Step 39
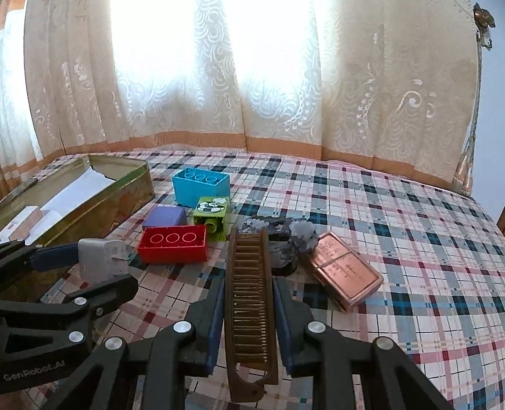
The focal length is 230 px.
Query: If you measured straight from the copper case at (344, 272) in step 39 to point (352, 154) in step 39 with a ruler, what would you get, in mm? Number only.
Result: 293
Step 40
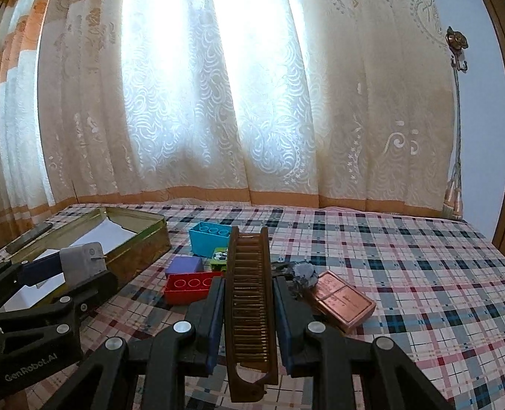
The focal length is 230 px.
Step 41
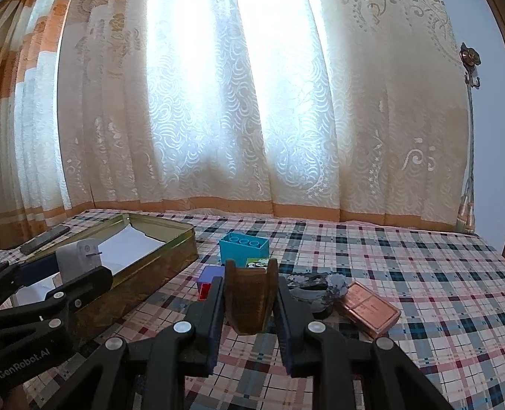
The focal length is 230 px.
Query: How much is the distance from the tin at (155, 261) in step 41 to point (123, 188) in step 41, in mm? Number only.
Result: 434
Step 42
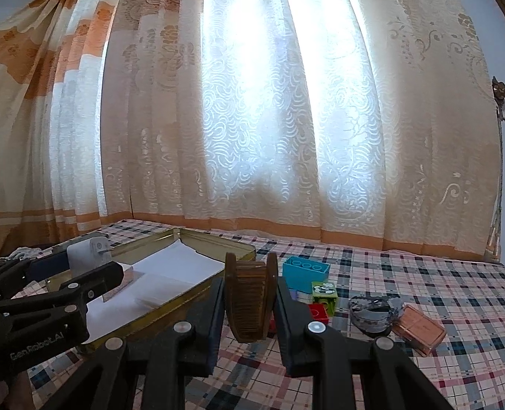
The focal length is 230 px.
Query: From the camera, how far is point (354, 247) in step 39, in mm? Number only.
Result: 221
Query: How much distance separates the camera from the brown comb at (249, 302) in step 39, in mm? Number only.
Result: 101
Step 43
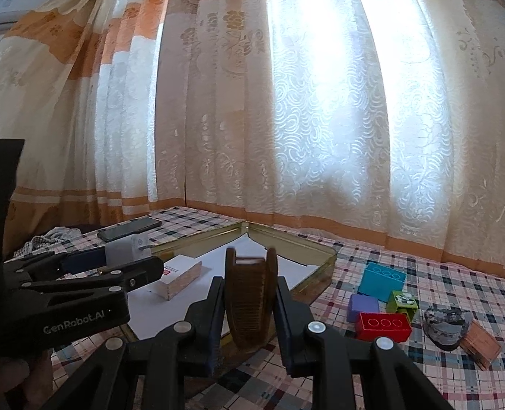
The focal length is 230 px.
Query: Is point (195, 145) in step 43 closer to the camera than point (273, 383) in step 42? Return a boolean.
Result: False
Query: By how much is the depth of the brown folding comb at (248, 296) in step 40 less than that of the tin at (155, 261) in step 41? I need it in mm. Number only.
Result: 157
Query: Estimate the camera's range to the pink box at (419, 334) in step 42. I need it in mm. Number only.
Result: 172
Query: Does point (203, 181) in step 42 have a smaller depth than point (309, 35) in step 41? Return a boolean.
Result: False
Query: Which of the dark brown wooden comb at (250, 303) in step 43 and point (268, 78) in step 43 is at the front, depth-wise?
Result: dark brown wooden comb at (250, 303) in step 43
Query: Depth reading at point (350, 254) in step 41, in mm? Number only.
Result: 341
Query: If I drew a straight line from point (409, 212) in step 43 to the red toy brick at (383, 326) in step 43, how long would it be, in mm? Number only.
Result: 302
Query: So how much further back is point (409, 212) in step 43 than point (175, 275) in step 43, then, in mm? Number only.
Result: 130
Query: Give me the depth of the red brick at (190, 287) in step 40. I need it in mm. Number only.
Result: 223
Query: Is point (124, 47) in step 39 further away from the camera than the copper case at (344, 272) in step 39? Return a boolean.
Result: True
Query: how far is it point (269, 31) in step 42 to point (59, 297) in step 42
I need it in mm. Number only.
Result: 580
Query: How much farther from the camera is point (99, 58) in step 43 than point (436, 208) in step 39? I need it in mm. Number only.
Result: 585
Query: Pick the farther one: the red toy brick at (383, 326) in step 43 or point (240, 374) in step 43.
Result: red toy brick at (383, 326) in step 43
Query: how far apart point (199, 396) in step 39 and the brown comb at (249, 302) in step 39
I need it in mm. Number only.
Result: 78
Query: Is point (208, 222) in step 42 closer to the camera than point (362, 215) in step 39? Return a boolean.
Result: False
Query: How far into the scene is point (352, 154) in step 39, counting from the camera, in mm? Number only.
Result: 395
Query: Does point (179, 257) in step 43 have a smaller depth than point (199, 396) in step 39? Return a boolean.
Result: False
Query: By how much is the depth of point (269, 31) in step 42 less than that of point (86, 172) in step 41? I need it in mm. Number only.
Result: 185
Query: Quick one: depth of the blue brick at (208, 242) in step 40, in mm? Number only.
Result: 298
